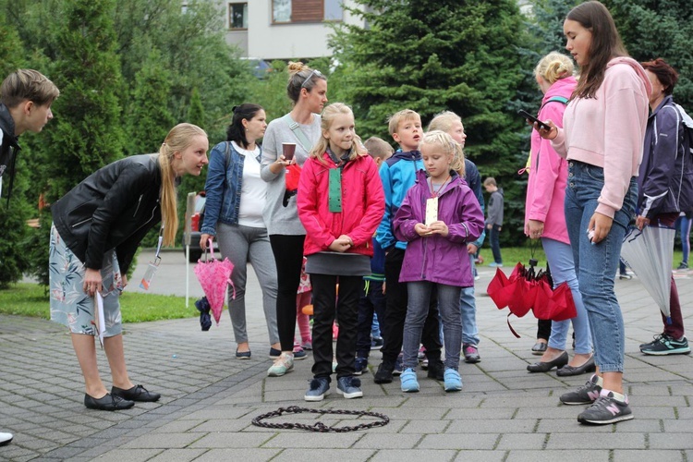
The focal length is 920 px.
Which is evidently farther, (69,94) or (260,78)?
(260,78)

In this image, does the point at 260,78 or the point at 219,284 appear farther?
the point at 260,78

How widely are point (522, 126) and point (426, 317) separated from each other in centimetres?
2159

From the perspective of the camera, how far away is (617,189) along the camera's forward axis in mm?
4617

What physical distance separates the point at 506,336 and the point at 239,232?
2548 mm

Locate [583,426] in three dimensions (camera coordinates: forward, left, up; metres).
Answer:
(4.54, -1.18, -0.97)

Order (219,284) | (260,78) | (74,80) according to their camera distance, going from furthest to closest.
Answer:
(260,78) → (74,80) → (219,284)

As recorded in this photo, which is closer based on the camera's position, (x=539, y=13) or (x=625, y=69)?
(x=625, y=69)

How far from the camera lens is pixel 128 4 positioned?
103 feet

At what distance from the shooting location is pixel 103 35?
12.1 meters

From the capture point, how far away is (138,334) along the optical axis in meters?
9.05

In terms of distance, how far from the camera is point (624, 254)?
661 cm

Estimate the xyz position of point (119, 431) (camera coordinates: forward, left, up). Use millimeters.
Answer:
(5020, 1244, -1102)

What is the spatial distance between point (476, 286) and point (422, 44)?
41.0ft

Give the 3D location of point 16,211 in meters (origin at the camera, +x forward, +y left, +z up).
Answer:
(13.73, 4.95, 0.30)

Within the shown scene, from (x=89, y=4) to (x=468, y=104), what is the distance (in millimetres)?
15284

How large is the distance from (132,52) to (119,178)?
26.9m

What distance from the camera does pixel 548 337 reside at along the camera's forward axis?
702 cm

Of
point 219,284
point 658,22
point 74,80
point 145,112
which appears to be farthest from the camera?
point 145,112

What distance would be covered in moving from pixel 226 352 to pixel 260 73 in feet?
123

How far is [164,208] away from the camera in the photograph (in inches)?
214

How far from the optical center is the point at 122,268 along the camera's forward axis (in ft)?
19.0

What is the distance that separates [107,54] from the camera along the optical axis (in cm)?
1200
